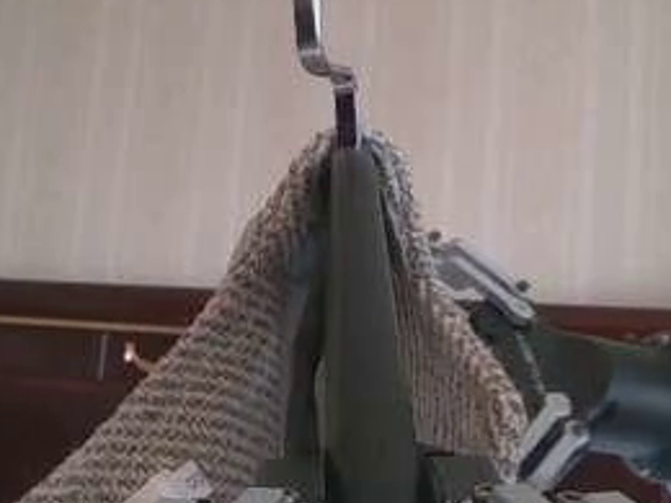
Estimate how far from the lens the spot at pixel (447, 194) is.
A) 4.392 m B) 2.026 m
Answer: B) 2.026 m
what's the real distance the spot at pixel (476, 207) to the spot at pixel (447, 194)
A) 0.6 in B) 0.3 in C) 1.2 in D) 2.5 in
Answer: D) 2.5 in
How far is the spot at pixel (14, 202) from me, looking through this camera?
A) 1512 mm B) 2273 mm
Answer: B) 2273 mm
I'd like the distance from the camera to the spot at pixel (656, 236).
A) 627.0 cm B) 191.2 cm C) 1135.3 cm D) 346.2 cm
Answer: B) 191.2 cm
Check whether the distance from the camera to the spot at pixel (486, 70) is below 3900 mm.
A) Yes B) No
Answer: A) Yes
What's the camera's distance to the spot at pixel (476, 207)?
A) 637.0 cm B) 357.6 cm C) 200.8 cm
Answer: C) 200.8 cm
